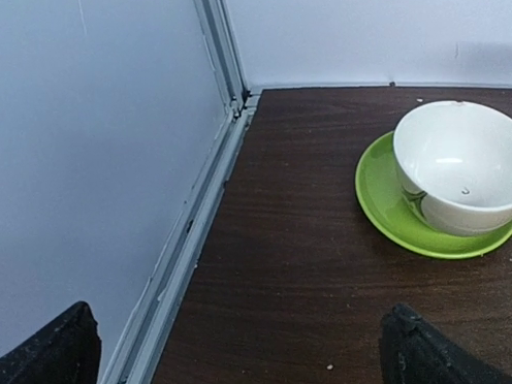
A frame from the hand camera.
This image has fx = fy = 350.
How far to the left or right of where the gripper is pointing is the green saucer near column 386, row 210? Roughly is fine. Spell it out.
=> five inches right
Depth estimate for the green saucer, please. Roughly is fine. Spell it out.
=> ten inches
